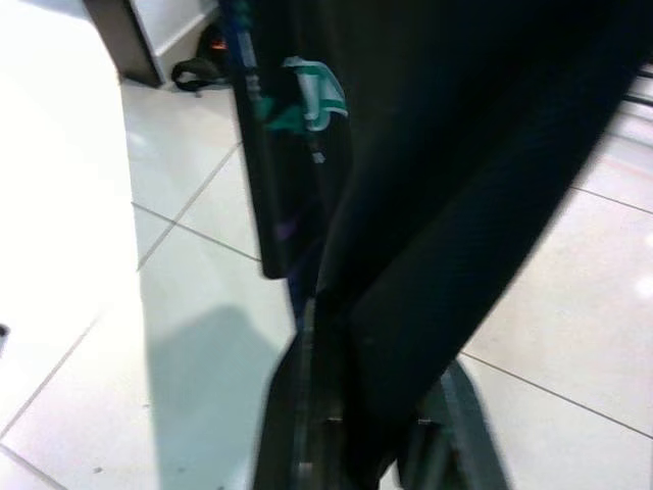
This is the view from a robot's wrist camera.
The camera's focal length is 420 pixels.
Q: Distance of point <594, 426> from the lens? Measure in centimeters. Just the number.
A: 79.1
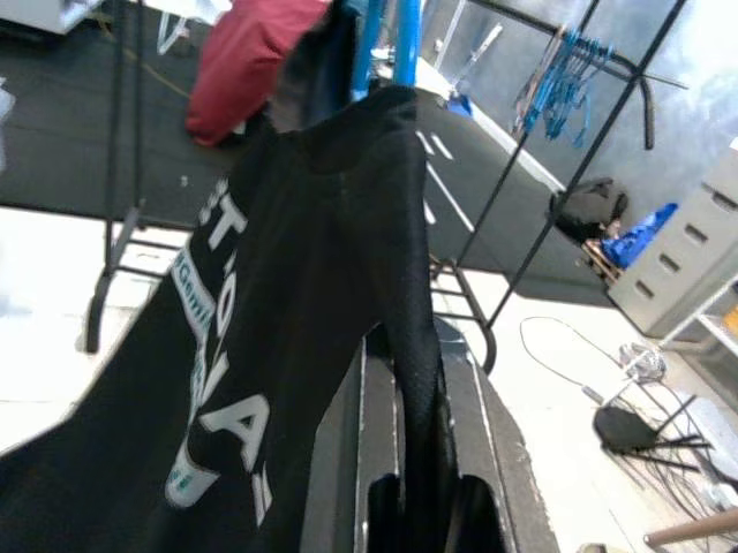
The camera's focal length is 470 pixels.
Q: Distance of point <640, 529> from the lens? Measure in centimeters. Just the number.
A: 116.2
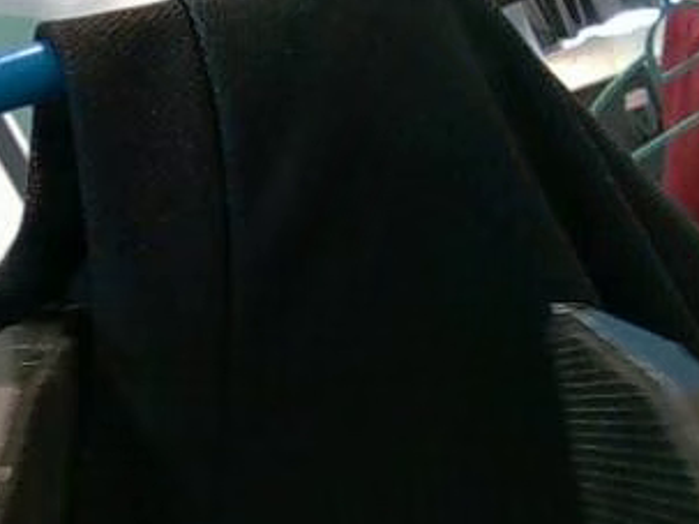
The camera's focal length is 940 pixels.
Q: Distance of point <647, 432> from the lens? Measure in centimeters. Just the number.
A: 8.9
